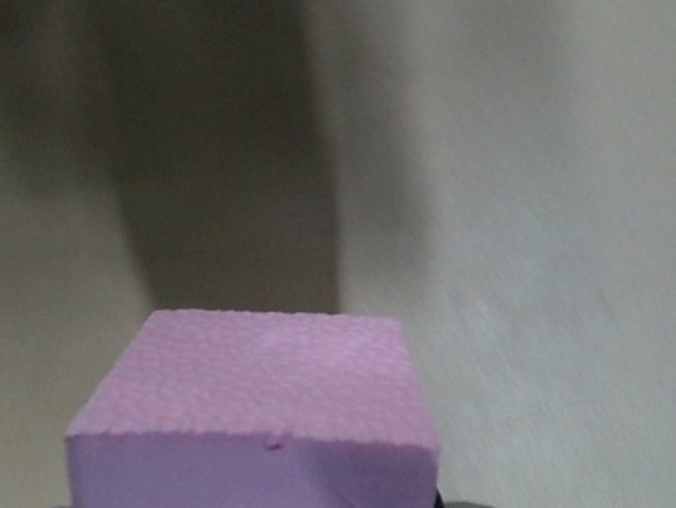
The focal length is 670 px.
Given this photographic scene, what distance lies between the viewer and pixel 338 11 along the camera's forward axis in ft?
0.68

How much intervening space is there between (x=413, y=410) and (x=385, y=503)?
1.8 centimetres

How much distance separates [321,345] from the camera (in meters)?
0.15

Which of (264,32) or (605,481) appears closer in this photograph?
(264,32)

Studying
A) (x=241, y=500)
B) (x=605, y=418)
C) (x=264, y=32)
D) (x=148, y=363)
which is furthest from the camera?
(x=605, y=418)

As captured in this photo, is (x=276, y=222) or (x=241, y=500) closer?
(x=241, y=500)

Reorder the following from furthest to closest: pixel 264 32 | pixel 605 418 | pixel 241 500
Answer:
pixel 605 418, pixel 264 32, pixel 241 500

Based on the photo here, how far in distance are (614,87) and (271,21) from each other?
11.0 cm

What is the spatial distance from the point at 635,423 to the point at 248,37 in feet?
0.60

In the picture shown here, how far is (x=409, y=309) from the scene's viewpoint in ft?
0.75

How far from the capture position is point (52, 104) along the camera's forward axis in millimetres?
219

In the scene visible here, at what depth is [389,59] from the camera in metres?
0.21

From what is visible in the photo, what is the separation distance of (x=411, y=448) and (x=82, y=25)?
0.17 metres

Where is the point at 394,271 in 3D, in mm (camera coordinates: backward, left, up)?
(-225, -19, -6)

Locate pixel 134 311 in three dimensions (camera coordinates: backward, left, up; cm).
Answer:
(-23.3, 7.1, -2.0)

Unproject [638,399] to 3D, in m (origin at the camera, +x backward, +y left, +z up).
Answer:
(-0.231, -0.101, -0.049)

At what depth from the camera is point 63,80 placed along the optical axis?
217mm

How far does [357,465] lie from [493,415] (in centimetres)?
13.3

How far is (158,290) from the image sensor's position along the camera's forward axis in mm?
231

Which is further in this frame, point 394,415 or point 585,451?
point 585,451

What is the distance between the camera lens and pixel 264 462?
11.1cm

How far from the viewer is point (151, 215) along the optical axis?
0.739 ft

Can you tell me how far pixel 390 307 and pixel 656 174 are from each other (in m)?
0.10
